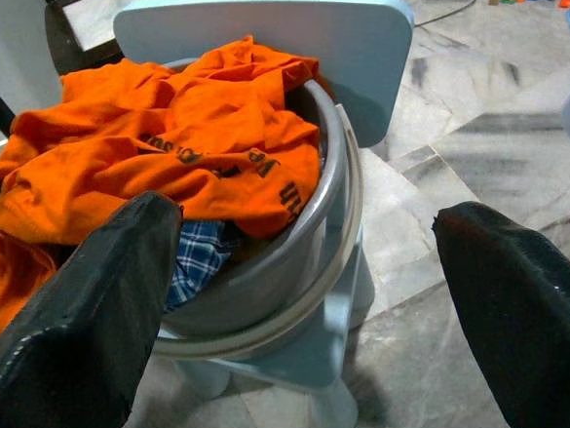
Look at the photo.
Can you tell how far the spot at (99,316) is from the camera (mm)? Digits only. 60
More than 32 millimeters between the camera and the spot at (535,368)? Yes.
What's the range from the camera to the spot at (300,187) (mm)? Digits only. 317
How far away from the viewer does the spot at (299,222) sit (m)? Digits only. 0.31
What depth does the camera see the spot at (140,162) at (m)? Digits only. 0.28
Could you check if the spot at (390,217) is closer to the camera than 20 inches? No.
